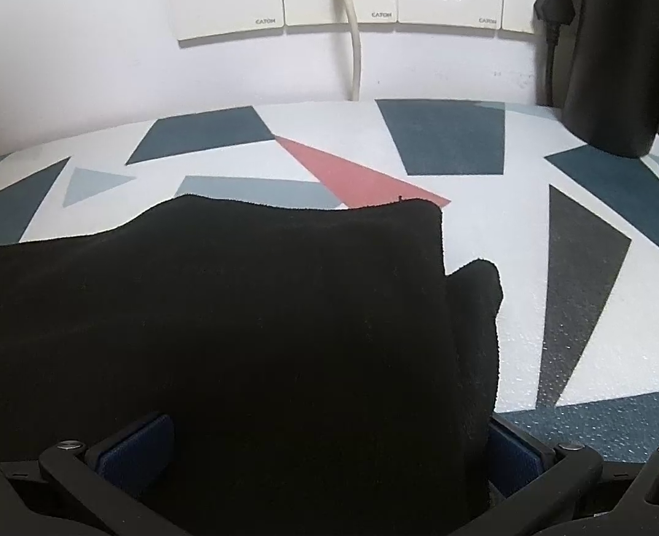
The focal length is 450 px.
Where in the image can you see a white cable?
[354, 41]

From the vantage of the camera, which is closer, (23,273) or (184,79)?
(23,273)

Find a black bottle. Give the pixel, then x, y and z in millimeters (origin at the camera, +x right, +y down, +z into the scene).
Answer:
(626, 23), at (196, -167, 229)

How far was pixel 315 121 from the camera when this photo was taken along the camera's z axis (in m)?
0.319

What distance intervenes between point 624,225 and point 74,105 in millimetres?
416

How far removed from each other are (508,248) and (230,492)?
0.169 meters

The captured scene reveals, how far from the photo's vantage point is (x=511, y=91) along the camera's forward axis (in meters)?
0.348

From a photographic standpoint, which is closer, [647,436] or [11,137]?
[647,436]

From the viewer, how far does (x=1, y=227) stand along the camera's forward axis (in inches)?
10.00

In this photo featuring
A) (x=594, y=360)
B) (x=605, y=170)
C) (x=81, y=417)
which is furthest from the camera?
(x=605, y=170)

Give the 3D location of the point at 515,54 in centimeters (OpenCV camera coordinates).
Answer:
(15.0, -17.5, 32.5)

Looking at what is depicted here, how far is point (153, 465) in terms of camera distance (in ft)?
0.350

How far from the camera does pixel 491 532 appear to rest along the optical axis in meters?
0.058

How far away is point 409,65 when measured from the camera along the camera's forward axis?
0.335 m

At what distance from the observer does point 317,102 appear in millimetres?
345

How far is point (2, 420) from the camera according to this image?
0.123m

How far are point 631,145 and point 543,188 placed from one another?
0.108 metres

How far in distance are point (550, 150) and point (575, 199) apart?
58 millimetres

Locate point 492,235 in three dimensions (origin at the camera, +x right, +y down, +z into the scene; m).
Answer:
(0.081, -0.017, 0.222)
